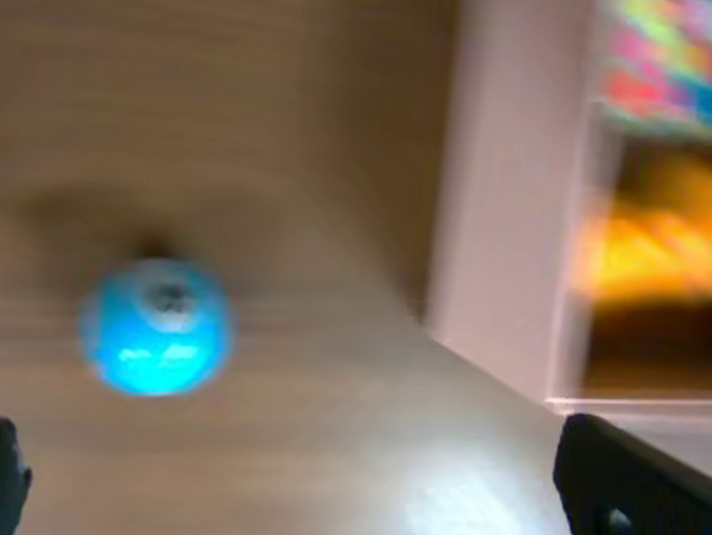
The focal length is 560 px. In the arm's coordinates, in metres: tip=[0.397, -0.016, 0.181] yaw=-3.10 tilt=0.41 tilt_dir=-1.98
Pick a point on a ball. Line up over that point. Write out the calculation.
Ball: pixel (159, 323)
Spot straight below the gripper: (224, 281)
Offset right in the image ≈ -0.028 m
Offset up in the image ≈ -0.008 m
Image right, in the arm's axes = (cos(yaw), sin(yaw)) = (cos(-3.10), sin(-3.10)) = (-0.999, -0.042)
Image up, in the arm's axes = (-sin(yaw), cos(yaw)) = (0.042, -0.999)
Move = offset right * image right + offset up * image up = -0.028 * (-0.999, -0.042) + (-0.008) * (0.042, -0.999) = (0.028, 0.009) m
New position = tip + move = (0.397, -0.016) + (0.028, 0.009) = (0.425, -0.007) m
Distance to move = sqrt(0.028^2 + 0.009^2) = 0.029 m
Lined up before moving (within 0.02 m)? 0.029 >= 0.02, so no
